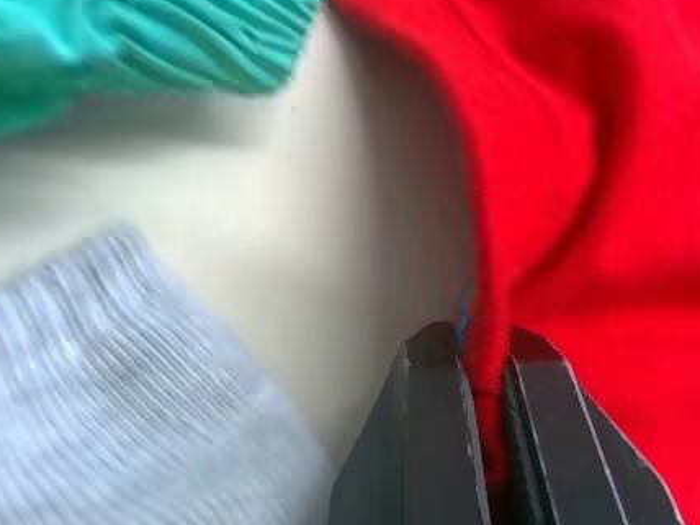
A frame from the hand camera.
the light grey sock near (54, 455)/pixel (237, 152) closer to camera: the light grey sock near (54, 455)
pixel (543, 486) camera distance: 6.0 centimeters
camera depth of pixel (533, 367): 7.2 centimeters
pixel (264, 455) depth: 8.1 centimeters
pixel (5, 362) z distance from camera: 7.5 centimeters
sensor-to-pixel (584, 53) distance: 10.9 centimeters
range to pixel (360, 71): 11.0 centimeters
